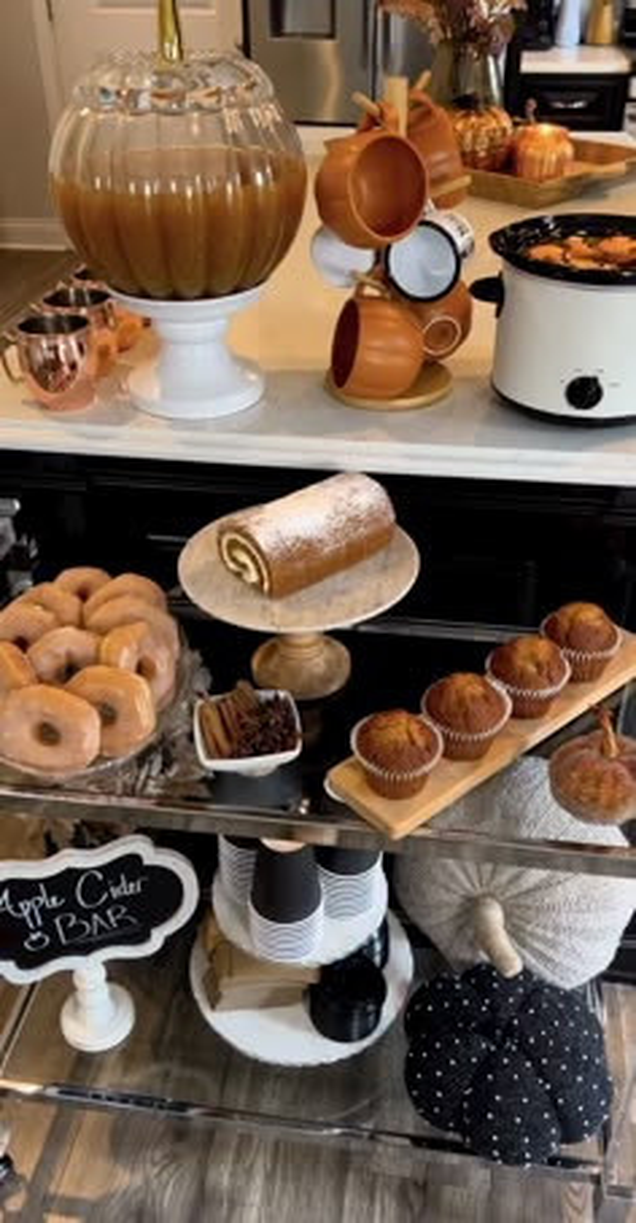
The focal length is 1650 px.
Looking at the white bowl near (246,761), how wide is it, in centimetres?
Looks like 9.8 cm.
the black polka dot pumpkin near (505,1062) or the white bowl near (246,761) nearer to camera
The white bowl is nearer.
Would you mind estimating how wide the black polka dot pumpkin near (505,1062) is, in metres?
About 0.246 m.
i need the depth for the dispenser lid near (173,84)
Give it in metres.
Estimated at 1.607 m.
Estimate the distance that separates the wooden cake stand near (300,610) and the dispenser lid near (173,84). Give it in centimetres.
It comes to 52.9 cm.
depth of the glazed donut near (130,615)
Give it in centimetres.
The depth is 158.8 cm.
